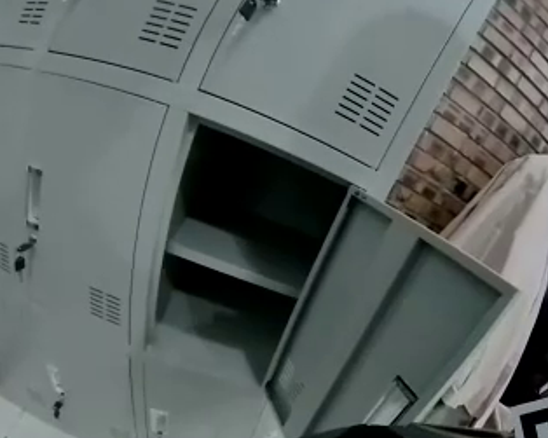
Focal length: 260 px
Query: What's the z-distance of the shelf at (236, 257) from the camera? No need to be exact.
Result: 50cm
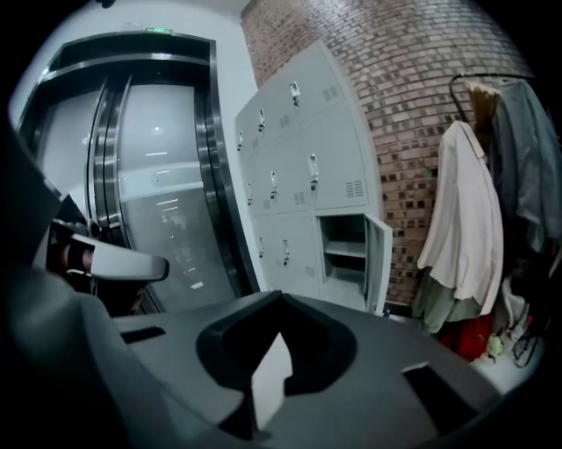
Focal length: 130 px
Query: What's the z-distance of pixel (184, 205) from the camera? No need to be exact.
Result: 94cm
